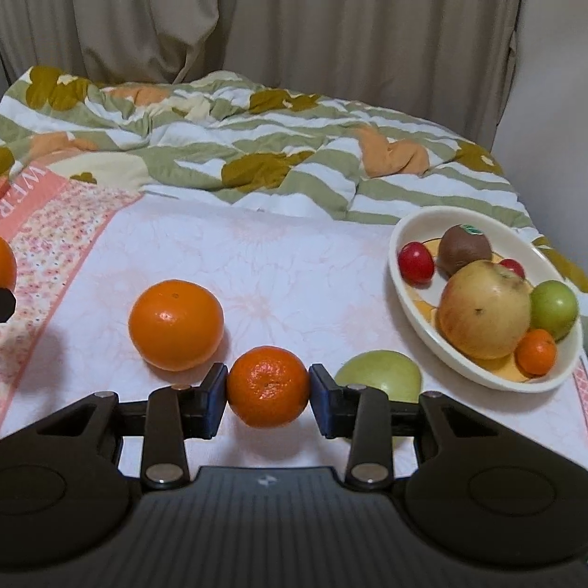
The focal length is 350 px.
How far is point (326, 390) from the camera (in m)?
0.109
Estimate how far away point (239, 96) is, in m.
0.979
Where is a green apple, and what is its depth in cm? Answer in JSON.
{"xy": [378, 376], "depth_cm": 17.4}
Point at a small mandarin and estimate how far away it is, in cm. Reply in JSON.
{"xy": [268, 386], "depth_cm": 12.4}
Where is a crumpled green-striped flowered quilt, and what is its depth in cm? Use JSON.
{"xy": [261, 141], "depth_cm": 80.9}
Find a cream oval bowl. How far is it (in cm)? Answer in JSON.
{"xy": [407, 302], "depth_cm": 22.4}
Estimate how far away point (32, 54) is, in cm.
100.6
